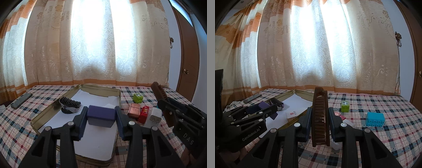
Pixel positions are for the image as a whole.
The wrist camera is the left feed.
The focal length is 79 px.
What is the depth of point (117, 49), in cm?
42.1
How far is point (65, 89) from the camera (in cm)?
44.1
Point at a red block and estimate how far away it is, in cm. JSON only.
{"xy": [144, 114], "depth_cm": 20.7}
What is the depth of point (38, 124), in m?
0.145
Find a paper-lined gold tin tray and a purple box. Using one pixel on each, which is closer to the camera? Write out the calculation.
Paper-lined gold tin tray: at (39, 118), depth ≈ 14.9 cm
Purple box: at (101, 114), depth ≈ 10.0 cm
Comparison: 10.0 < 14.9
Answer: purple box
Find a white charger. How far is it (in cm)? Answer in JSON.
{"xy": [155, 115], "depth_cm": 17.2}
